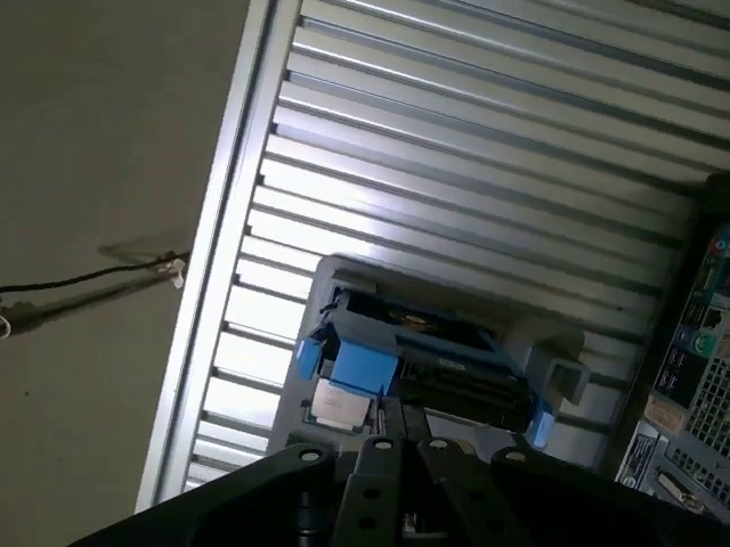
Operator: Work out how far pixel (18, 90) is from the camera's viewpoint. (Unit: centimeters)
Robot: About 113.7 centimeters
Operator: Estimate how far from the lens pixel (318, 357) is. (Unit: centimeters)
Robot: About 20.1 centimeters
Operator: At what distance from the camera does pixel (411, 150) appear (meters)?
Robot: About 0.339 meters
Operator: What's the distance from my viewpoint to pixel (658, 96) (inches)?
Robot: About 13.0 inches
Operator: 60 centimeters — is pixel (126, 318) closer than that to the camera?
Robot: No
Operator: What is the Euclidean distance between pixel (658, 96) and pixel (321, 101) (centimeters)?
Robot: About 25.0 centimeters
